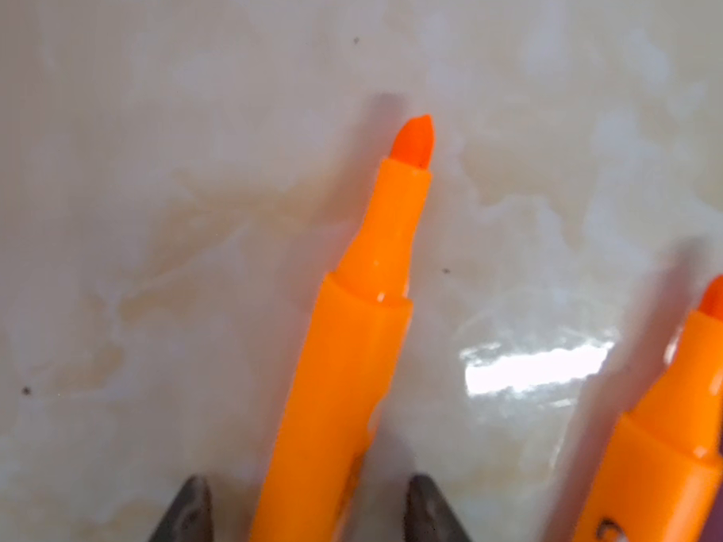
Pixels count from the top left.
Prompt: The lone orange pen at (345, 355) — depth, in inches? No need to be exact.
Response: about 3 in

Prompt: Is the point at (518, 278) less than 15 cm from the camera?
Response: yes

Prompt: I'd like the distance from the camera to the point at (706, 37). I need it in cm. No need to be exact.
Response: about 9 cm

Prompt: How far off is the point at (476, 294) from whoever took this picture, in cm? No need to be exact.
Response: about 9 cm

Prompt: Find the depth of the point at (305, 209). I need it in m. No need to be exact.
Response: about 0.09 m

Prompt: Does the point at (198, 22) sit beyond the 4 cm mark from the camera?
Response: yes

